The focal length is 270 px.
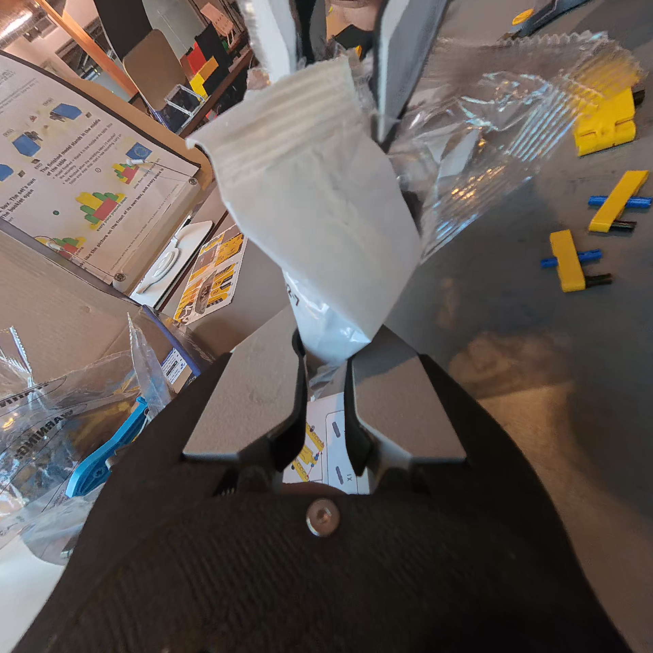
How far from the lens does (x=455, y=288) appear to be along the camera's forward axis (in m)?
0.176

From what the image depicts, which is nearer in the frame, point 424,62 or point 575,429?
point 424,62

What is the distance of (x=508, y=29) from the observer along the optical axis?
29.3 cm

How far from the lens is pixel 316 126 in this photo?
6.2 cm

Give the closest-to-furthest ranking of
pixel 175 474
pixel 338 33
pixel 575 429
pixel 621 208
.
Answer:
1. pixel 175 474
2. pixel 575 429
3. pixel 621 208
4. pixel 338 33

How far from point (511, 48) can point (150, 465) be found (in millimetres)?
146

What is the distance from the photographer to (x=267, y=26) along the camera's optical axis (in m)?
0.083

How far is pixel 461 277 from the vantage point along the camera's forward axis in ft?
0.585

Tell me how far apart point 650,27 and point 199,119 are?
6.460 feet

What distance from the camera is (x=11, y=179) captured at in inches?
13.87

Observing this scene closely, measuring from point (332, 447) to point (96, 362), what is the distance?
0.512ft

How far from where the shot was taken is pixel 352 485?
0.487ft

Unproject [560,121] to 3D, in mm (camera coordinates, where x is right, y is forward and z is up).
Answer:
(125, 147, 110)

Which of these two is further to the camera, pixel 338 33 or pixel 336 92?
pixel 338 33

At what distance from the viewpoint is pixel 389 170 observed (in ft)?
0.231

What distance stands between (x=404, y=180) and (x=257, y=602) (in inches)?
3.73

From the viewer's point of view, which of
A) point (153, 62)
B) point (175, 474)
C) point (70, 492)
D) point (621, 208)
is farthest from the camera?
point (153, 62)

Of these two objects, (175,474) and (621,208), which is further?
(621,208)

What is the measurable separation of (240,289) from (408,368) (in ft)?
0.925

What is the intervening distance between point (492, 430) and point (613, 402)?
86mm

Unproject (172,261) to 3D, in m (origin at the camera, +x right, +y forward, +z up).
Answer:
(-0.287, 0.511, 0.121)

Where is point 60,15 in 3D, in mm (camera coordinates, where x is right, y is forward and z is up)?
(-4028, 4152, 4714)

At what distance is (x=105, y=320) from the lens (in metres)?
0.305
